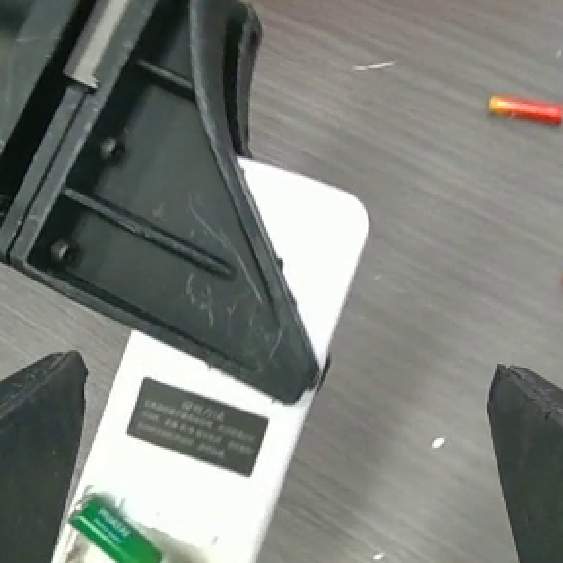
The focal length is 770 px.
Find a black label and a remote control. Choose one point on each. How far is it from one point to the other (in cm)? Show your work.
Black label: pixel (200, 421), depth ≈ 20.8 cm
Remote control: pixel (292, 442), depth ≈ 20.7 cm
Gap across the image ≈ 2.6 cm
Depth gap = 20.8 − 20.7 = 0.1 cm
Straight-line distance = √(gap across the image² + depth gap²) = √(2.6² + 0.1²) = 2.6 cm
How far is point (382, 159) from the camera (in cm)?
45.0
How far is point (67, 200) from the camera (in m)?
0.20
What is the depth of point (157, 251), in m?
0.20
